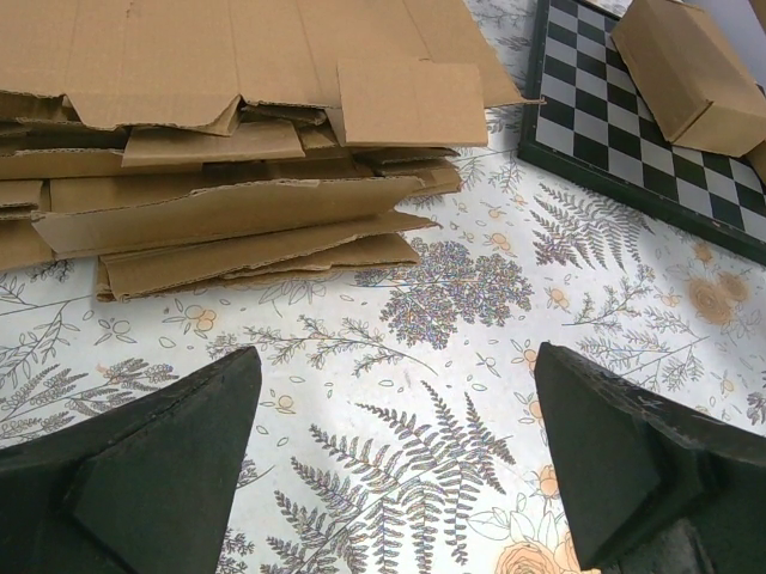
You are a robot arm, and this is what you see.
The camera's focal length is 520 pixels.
Should you shift left or right to be lined up with the chessboard at x=594, y=140?
right
How far to go forward till I'm level with the chessboard at x=594, y=140? Measure in cm. No need to be exact. Don't use digits.
thirty-two centimetres
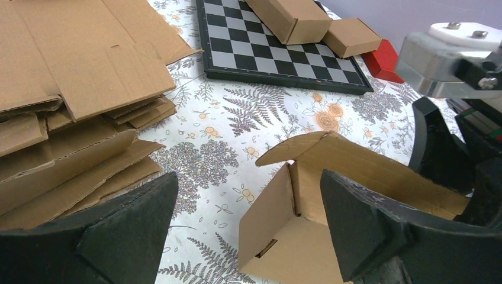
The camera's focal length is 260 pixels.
How far to go forward till I'm level with the chessboard at x=246, y=56? Measure in cm. No need to be exact. Don't use digits.
twenty-nine centimetres
